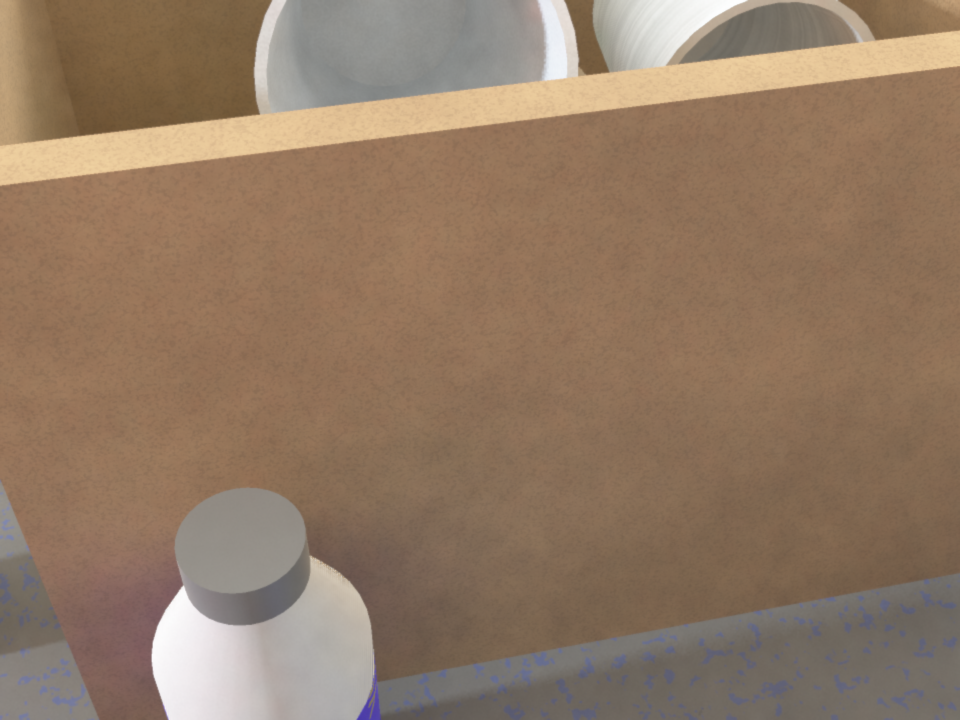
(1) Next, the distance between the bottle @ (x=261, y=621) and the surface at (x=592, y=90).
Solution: Approximately 14.2 cm.
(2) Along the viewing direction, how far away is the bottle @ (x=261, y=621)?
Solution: Approximately 30.0 cm.
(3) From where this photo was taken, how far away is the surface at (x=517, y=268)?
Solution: Approximately 31.6 cm.
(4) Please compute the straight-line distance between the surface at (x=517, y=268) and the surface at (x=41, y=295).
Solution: Approximately 11.0 cm.
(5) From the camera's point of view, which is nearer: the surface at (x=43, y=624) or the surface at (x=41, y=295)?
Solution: The surface at (x=41, y=295).
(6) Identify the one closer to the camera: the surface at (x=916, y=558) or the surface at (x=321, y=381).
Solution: The surface at (x=321, y=381).
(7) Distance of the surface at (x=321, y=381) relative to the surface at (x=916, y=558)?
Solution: Approximately 23.7 cm.
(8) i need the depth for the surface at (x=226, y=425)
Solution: Approximately 33.3 cm.
